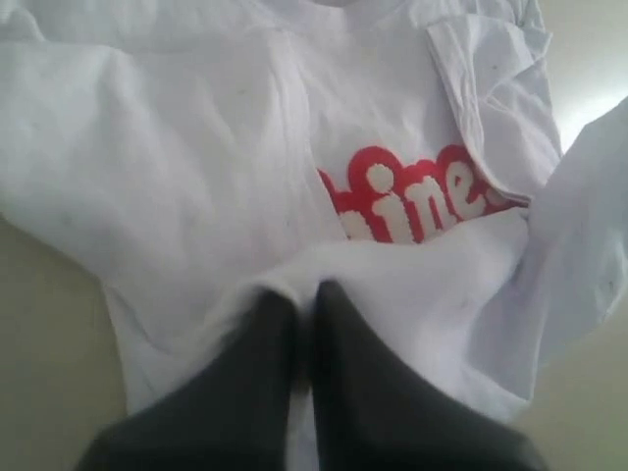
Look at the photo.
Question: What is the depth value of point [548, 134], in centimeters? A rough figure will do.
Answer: The depth is 40 centimeters.

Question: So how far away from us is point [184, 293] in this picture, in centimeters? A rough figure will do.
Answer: Around 21 centimeters.

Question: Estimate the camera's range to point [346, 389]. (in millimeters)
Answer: I'd estimate 71 millimeters.

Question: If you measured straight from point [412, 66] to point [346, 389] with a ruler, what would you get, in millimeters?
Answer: approx 283 millimeters

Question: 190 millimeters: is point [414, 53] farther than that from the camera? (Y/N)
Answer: Y

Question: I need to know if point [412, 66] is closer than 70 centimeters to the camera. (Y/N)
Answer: Y

